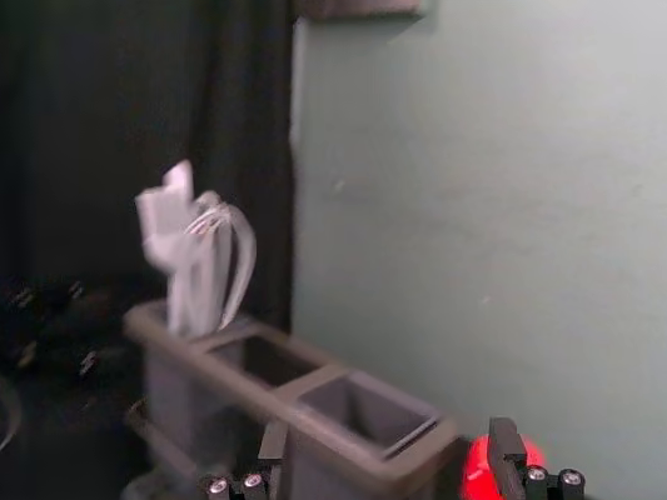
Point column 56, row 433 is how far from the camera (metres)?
About 0.45 metres.
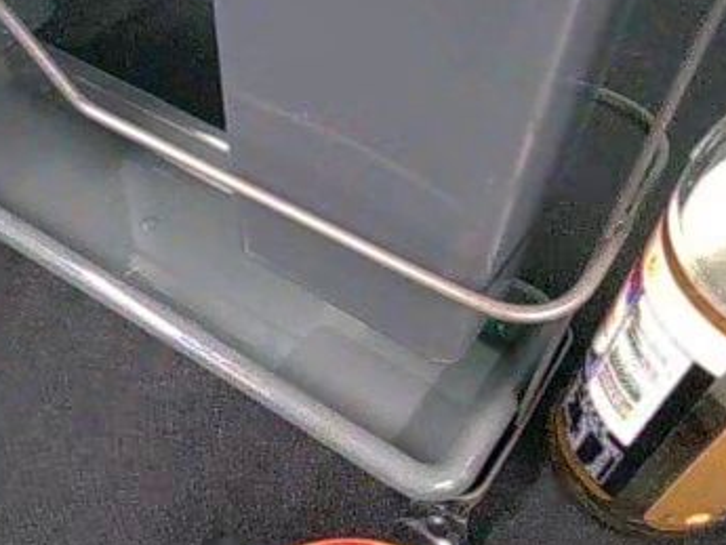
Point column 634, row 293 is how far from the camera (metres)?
About 0.16 metres.
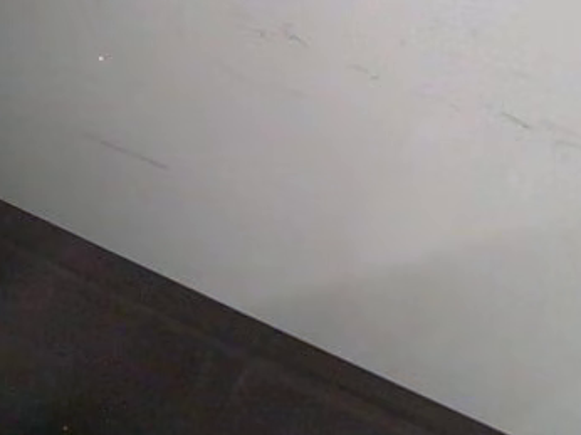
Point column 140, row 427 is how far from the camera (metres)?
About 0.30 metres.
